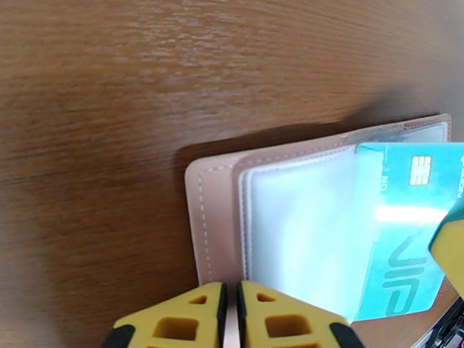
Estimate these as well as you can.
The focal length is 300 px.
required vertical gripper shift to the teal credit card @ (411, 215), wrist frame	Up: 1.8 cm
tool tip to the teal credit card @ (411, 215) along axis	1.1 cm
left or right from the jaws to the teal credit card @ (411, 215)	Right
